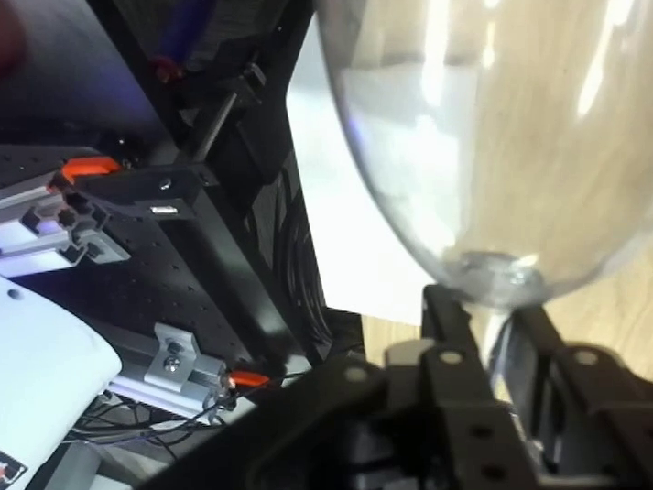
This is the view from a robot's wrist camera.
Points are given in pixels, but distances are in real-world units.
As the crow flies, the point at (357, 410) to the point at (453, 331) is 38 mm.
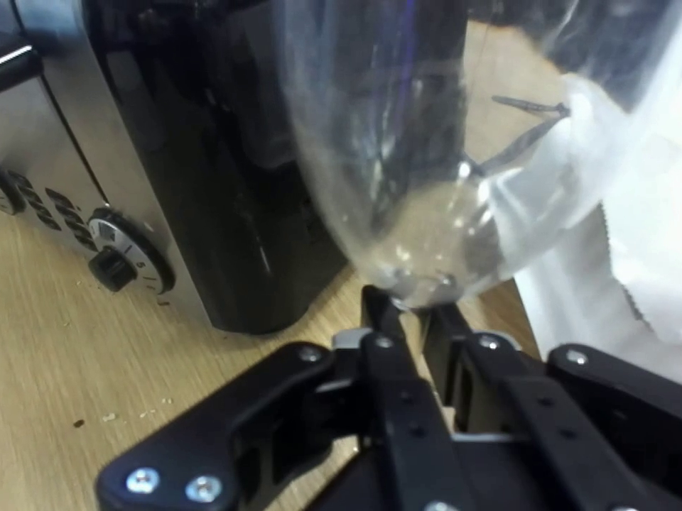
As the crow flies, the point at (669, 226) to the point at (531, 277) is 68 mm.
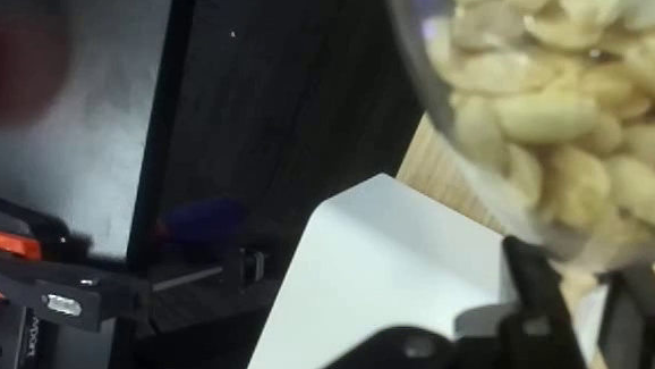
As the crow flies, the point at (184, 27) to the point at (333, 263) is 143 mm.
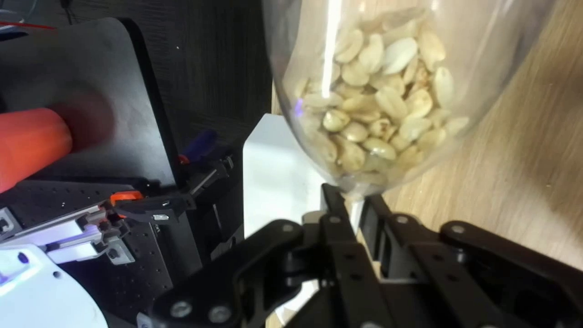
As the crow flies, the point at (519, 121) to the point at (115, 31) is 339 mm.
